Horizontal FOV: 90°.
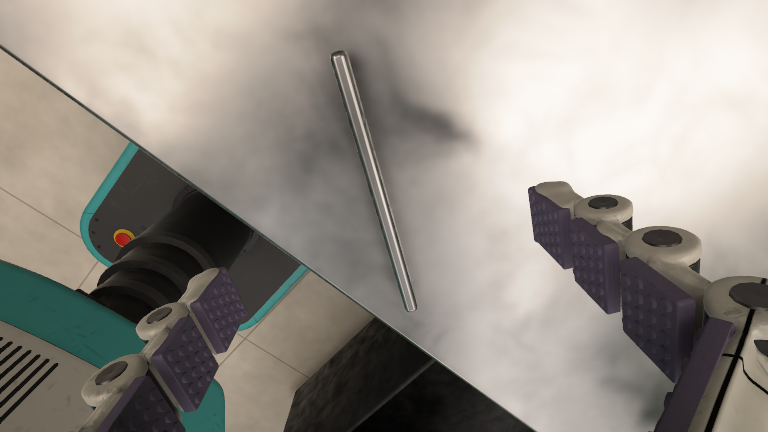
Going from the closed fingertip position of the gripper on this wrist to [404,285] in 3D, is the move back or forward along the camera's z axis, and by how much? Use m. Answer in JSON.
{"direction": "forward", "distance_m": 0.075}

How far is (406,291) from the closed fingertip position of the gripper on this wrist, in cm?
8.4

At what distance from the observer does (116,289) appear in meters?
0.524

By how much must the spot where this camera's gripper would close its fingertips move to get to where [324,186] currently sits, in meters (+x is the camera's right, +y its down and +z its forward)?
(-0.032, -0.031, 0.069)

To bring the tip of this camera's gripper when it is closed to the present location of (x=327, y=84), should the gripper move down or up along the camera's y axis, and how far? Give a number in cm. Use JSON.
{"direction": "up", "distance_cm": 8.1}

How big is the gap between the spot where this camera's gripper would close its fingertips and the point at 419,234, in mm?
86

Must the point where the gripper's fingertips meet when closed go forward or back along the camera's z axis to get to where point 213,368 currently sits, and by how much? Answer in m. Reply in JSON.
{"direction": "back", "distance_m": 0.023}

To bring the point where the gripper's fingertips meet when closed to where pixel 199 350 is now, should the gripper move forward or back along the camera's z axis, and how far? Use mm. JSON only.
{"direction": "back", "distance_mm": 28}

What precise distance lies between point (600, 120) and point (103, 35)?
0.254 meters

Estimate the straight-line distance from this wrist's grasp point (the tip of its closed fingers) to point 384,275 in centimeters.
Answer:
9.6

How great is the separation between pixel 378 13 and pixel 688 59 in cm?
16.0

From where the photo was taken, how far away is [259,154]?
0.687 ft

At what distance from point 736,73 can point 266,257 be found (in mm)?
871

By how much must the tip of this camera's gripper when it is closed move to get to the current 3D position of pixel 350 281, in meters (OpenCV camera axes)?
(-0.019, 0.027, 0.093)

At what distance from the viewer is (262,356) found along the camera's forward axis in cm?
133.5

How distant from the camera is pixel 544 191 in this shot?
0.432 feet

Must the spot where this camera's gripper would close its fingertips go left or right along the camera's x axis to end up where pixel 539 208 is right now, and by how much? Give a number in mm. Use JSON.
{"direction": "right", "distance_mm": 55}

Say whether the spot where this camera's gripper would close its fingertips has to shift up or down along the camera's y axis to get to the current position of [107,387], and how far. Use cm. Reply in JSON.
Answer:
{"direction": "down", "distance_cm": 2.9}

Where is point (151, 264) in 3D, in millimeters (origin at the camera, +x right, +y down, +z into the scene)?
(-342, 71, 569)

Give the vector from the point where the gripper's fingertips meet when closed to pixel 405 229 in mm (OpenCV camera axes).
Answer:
(14, -6, 81)
